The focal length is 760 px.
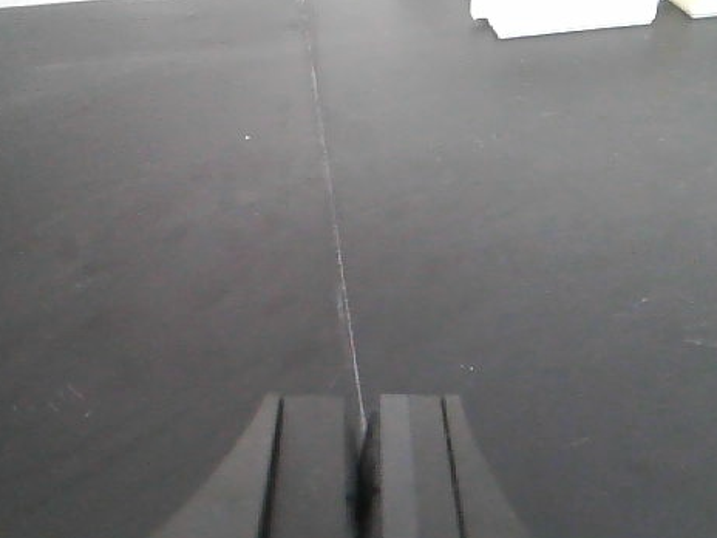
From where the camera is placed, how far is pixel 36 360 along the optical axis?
1.089ft

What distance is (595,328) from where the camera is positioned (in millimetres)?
329

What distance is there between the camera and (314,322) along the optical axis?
344mm

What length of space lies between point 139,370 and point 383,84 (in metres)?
0.317

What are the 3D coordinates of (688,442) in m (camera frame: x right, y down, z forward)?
(0.119, 0.063, 0.277)

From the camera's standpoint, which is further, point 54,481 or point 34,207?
point 34,207

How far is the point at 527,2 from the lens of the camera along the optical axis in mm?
607

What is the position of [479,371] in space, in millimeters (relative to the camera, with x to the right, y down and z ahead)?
(49, 42, 311)

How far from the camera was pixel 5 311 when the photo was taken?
36.3 cm

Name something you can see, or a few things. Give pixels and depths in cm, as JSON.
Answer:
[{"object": "bare bench", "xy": [586, 228], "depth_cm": 39.1}]

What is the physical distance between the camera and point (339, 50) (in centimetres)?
61.5

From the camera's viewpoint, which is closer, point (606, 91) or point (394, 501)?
point (394, 501)

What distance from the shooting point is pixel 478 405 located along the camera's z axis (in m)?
0.296

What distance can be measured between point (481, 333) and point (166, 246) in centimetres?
17.4

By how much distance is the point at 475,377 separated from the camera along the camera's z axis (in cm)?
30.9

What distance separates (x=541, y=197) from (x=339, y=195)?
4.44 inches

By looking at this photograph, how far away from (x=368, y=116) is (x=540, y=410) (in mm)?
282

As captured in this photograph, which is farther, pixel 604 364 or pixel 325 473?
pixel 604 364
